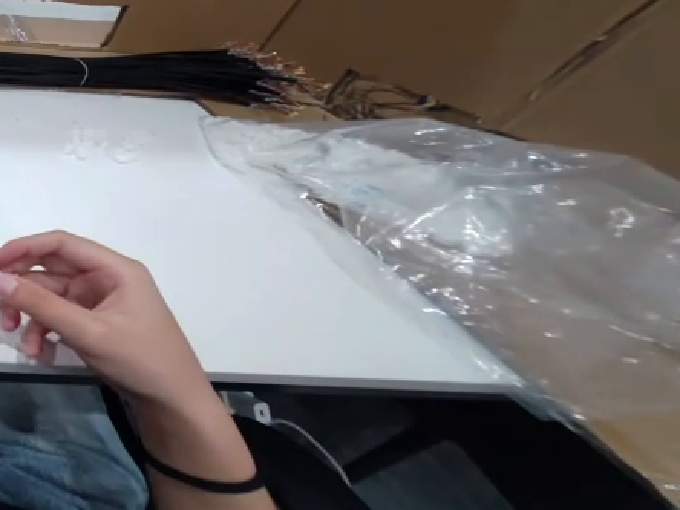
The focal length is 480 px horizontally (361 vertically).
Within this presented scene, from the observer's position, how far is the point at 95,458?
0.358 m

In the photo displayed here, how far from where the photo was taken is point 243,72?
2.199ft

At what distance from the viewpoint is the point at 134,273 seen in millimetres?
245

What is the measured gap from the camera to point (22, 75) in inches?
18.83

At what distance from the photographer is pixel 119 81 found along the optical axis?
0.570 meters

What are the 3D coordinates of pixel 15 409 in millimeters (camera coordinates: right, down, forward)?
(-179, 158, 332)

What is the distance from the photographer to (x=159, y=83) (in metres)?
0.602

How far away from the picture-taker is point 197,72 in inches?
24.49

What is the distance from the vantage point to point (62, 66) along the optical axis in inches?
20.02

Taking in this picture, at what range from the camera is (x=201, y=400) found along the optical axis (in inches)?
9.95
